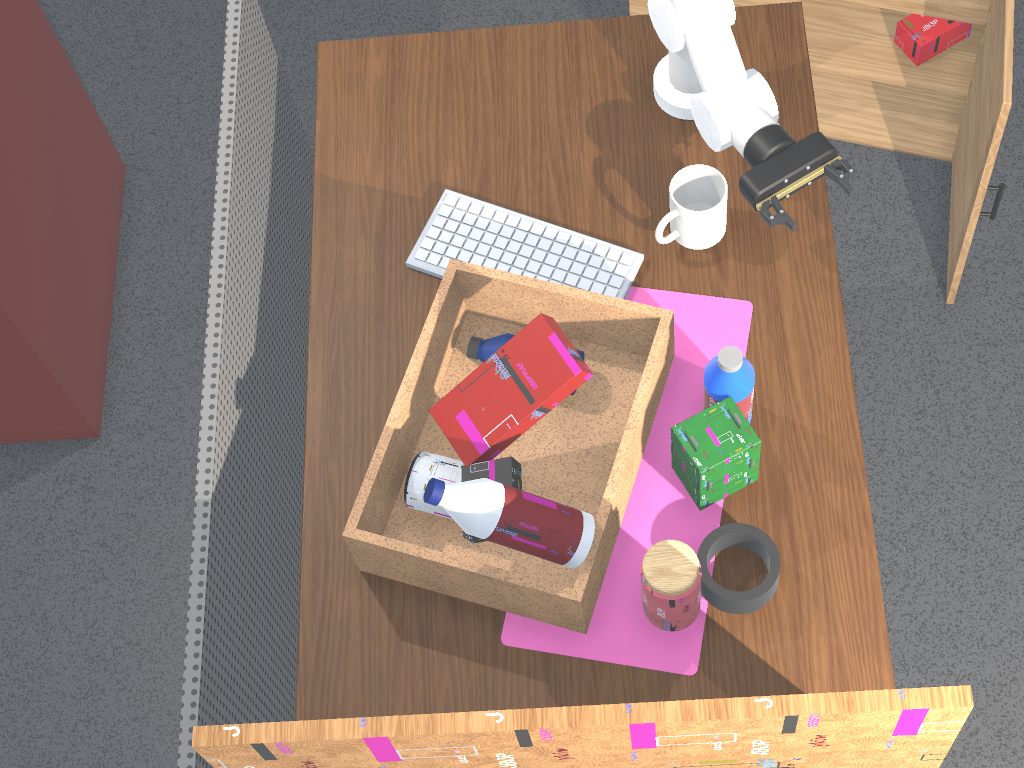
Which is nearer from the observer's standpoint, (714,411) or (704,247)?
(714,411)

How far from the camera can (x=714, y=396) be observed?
202.3cm

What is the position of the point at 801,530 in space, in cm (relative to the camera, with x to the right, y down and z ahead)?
(36.1, 18.3, 204.5)

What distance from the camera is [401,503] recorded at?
83.00 inches

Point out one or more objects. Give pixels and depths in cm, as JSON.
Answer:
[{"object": "mug", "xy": [696, 208], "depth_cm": 226.7}, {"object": "box", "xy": [715, 453], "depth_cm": 197.2}]

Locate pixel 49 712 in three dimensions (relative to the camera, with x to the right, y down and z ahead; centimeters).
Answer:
(-84.8, 60.3, 300.9)

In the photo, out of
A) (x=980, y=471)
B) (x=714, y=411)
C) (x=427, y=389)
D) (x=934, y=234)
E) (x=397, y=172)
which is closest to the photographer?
(x=714, y=411)

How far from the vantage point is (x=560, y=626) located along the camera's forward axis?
2.014 meters

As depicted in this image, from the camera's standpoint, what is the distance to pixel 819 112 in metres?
3.435

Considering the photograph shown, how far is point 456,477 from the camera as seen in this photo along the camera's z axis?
203.6 cm

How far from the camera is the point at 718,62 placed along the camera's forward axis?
2.161m

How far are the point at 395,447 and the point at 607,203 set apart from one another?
49.4 centimetres

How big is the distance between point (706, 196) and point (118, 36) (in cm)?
194.1

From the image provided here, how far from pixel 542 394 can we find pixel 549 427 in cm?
16.8

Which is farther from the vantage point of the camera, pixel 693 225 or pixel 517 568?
pixel 693 225

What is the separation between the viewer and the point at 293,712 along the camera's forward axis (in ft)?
7.600

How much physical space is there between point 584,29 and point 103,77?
5.291 ft

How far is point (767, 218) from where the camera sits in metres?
2.106
